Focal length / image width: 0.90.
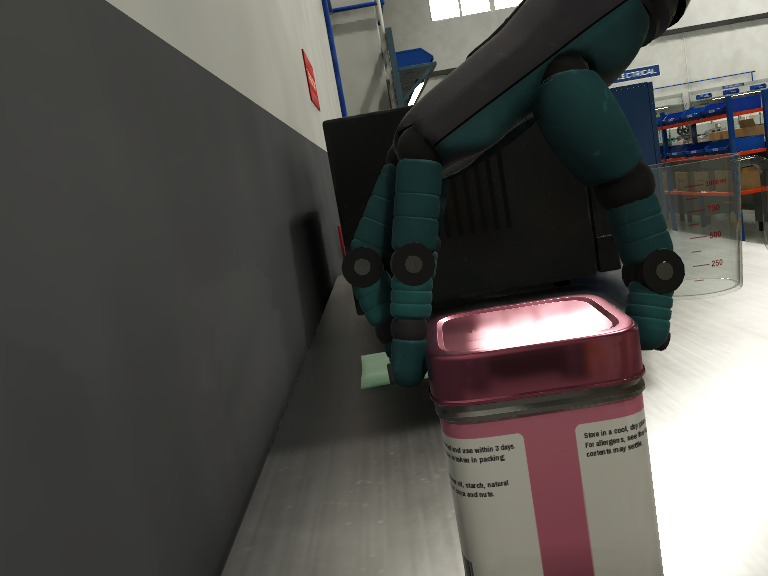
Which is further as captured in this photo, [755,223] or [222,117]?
[755,223]

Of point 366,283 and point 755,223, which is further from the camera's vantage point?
point 755,223

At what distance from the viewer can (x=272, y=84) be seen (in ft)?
3.13

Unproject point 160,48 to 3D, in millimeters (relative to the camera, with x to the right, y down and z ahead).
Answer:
(-136, -146, 423)

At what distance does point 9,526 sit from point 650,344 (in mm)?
217

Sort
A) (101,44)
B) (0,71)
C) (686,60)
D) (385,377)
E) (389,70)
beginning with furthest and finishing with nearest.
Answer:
1. (686,60)
2. (389,70)
3. (385,377)
4. (101,44)
5. (0,71)

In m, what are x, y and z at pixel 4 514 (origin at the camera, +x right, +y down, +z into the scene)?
(-0.103, 0.061, 0.188)

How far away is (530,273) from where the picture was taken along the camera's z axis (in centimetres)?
91.6

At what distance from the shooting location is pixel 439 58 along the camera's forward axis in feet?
51.54

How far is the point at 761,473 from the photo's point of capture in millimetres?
359

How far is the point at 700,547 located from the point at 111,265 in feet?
0.93

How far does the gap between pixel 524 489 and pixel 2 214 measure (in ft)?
0.64

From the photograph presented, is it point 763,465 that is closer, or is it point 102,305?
point 102,305

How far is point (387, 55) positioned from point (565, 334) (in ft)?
12.54

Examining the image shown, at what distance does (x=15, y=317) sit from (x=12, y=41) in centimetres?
9.9

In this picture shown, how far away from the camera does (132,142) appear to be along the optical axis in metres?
0.34

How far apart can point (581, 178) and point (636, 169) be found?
0.02 metres

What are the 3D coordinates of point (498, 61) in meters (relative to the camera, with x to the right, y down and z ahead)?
(0.041, -0.080, 0.247)

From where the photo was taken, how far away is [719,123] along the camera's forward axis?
15548mm

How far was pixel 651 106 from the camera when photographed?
2229mm

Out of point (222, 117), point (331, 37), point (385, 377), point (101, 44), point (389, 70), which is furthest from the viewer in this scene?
point (389, 70)

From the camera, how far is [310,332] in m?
0.90

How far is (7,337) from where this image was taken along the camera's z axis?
20.4 cm
